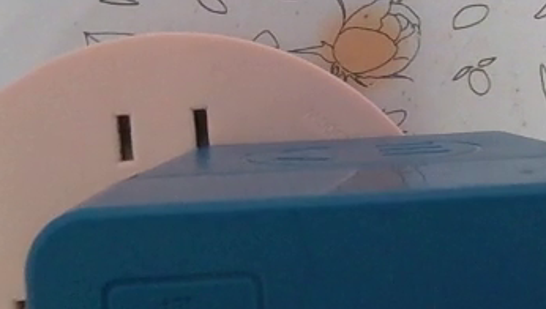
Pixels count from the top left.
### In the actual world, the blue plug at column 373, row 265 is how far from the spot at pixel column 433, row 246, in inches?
0.2 inches

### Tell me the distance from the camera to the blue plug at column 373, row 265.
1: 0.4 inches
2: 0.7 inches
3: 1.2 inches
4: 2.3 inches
4

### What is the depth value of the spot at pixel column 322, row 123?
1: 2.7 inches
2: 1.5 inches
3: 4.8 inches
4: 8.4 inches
3

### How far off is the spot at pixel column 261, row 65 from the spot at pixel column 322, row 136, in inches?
0.7 inches

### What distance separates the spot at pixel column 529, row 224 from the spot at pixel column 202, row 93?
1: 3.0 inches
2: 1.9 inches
1

